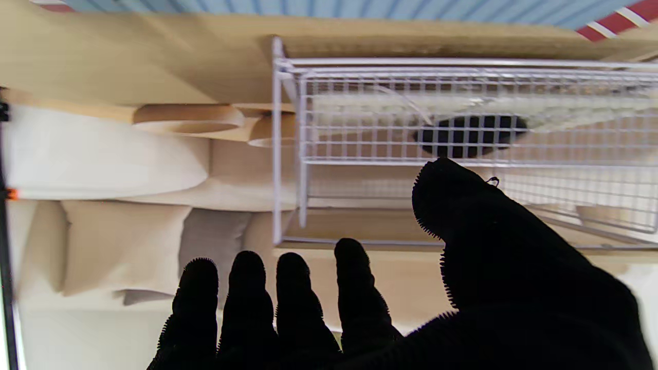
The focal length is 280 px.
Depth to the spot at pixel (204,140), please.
The spot at pixel (204,140) sits about 55.9 cm away.
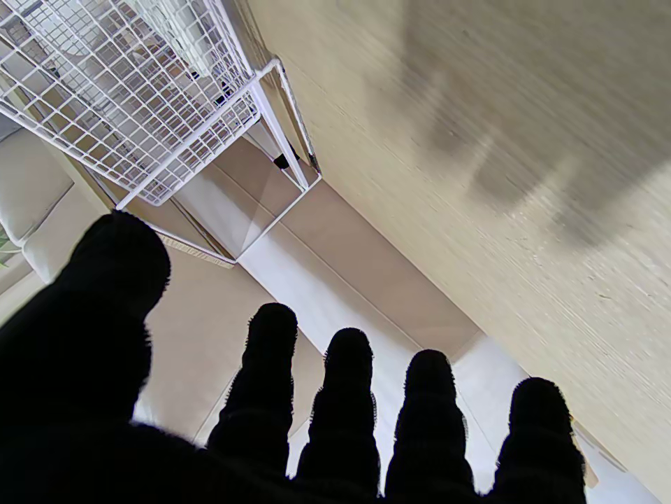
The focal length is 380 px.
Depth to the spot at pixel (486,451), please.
The spot at pixel (486,451) sits about 49.5 cm away.
